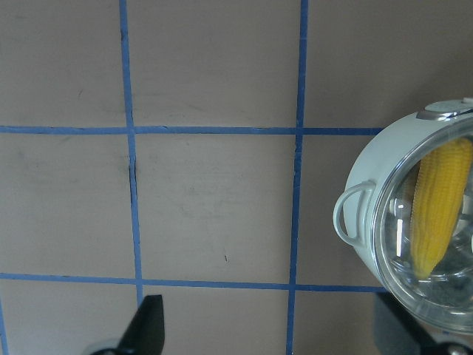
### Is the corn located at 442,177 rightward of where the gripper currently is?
yes

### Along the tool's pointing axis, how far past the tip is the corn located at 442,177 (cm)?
23.4 cm

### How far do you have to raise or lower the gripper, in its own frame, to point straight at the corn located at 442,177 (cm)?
up by 3.4 cm

